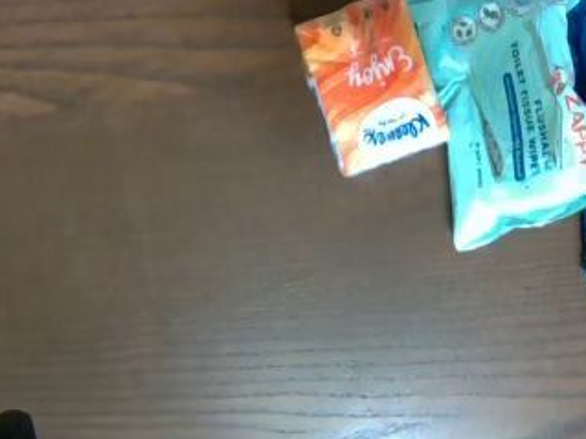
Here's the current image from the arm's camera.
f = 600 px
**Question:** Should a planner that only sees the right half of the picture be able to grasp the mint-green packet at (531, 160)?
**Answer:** Yes.

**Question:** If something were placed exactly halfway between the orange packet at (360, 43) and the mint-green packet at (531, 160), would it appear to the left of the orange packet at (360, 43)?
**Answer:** No.

